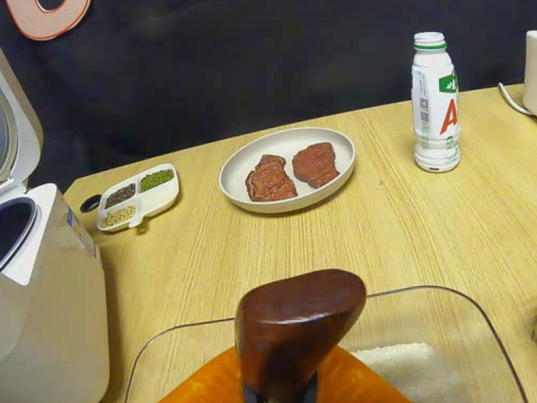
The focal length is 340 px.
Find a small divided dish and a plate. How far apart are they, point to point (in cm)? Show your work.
Small divided dish: at (129, 202), depth ≈ 57.4 cm
Plate: at (280, 143), depth ≈ 58.3 cm
Difference in the image plane ≈ 29.6 cm
Depth difference = 58.3 − 57.4 = 0.9 cm
Total distance = √(difference in the image plane² + depth difference²) = √(29.6² + 0.9²) = 29.6 cm
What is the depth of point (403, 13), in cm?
57.2
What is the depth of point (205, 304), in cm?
34.2
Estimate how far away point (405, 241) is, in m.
0.34
